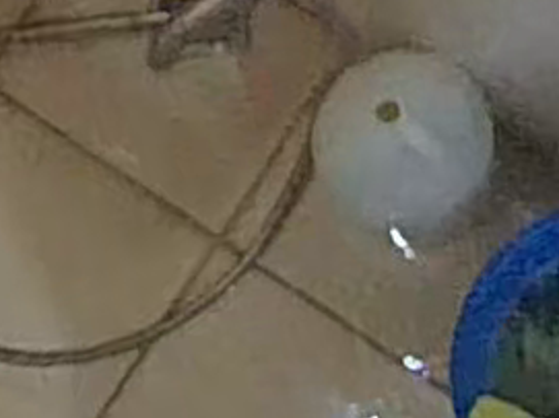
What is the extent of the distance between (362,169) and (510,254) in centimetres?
15.0

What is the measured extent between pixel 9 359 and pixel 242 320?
251 mm

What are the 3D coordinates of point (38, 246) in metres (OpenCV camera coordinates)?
(-0.247, 0.038, 1.506)

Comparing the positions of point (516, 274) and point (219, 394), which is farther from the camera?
point (219, 394)

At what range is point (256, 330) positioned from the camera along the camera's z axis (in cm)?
143.7

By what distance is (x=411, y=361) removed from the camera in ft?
4.382

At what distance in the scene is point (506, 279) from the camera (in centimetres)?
128.0

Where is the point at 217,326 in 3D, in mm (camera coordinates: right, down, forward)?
(-61, 117, 1452)

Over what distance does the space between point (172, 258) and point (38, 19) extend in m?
0.281

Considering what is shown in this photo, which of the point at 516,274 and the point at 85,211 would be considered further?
the point at 85,211

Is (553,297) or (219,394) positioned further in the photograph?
(219,394)

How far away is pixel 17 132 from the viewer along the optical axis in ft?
4.951

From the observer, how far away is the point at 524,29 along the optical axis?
1202mm

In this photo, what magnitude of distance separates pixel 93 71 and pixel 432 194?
403 millimetres

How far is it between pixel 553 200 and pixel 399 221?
138 mm

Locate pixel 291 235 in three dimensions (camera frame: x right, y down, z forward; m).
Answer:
(0.012, 0.026, 1.425)

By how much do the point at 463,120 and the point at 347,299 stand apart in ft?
0.754

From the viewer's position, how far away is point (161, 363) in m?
1.468

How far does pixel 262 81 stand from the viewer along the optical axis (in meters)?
1.419

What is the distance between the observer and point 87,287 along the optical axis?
1.496 metres

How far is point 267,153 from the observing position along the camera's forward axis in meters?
1.432
